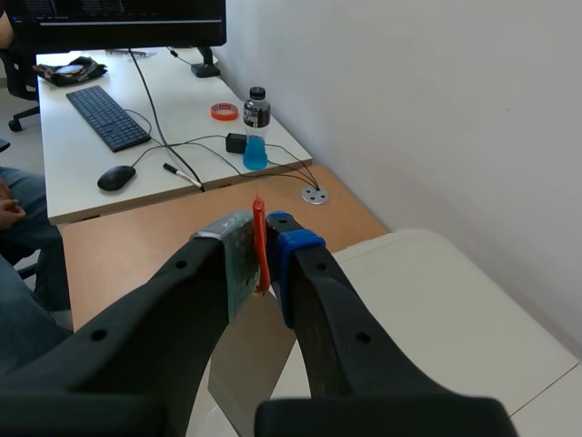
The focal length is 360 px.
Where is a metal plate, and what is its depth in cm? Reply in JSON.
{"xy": [314, 196], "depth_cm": 95.1}
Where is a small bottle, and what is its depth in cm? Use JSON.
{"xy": [257, 108], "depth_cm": 86.9}
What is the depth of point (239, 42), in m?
1.335
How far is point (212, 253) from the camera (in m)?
0.095
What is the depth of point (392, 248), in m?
0.540
